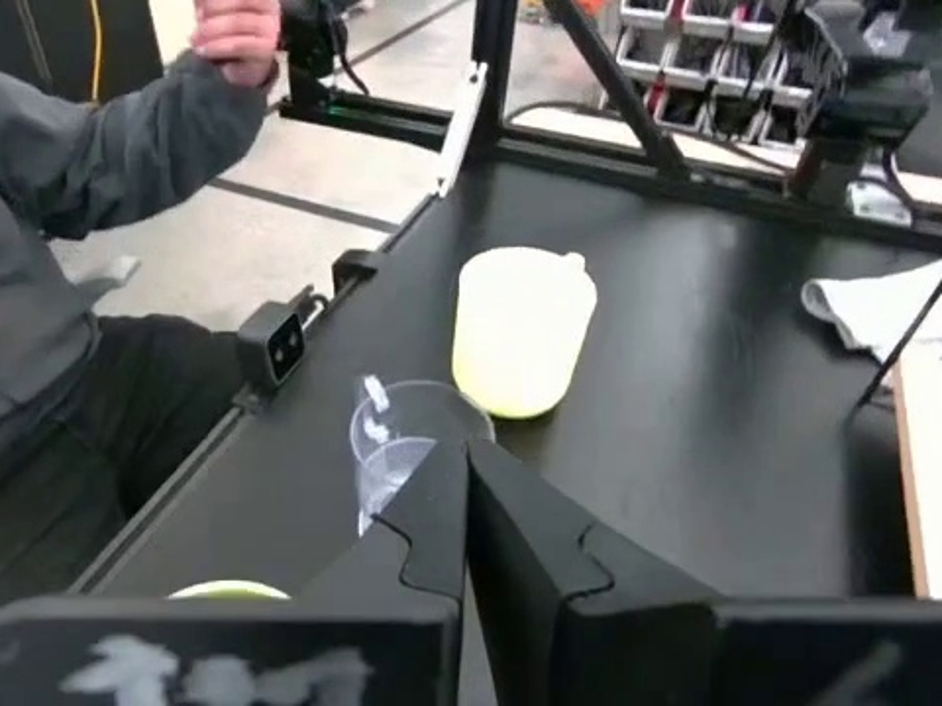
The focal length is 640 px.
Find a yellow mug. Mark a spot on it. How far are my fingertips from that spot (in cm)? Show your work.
Where the fingertips would meet: pixel (456, 465), depth: about 10.9 cm
Yellow mug: pixel (524, 328), depth: about 37.9 cm
Ahead = object depth - fingertip depth = 37.9 - 10.9 = 27.0 cm
Right of the fingertips: about 6.7 cm
Down from the fingertips: about -3.6 cm
Distance = sqrt(ahead^2 + right^2 + down^2) = sqrt(27.0^2 + 6.7^2 + (-3.6)^2) = 28.1 cm
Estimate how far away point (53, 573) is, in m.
0.579
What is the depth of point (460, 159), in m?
0.702
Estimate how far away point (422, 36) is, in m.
3.924
